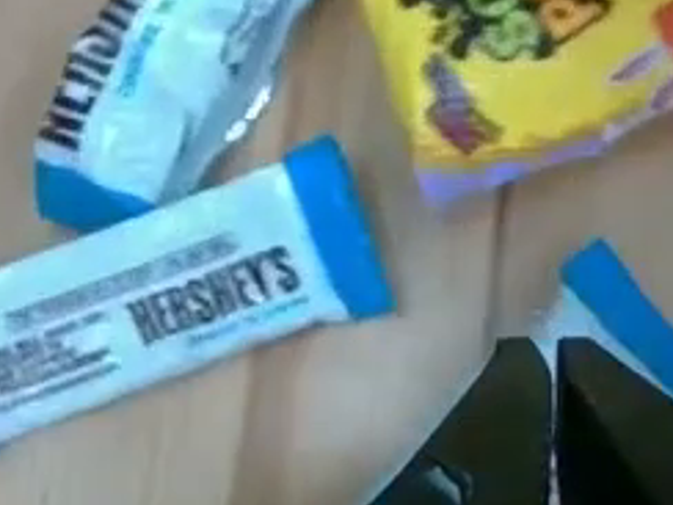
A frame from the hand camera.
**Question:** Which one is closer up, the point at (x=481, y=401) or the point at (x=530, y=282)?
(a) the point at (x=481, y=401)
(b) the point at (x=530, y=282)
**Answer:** a

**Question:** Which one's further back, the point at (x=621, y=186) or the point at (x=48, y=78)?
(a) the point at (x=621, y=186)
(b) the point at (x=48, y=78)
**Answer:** b

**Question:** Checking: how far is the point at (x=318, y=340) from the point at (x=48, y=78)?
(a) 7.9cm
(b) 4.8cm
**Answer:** a

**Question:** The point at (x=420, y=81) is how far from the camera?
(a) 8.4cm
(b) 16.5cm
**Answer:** b

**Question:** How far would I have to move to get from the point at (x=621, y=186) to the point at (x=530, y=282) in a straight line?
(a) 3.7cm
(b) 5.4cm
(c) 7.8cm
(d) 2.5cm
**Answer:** d

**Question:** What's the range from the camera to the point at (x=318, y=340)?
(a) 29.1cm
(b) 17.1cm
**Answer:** b

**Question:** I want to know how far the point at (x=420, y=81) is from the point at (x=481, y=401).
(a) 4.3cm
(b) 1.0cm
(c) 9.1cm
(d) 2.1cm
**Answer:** c

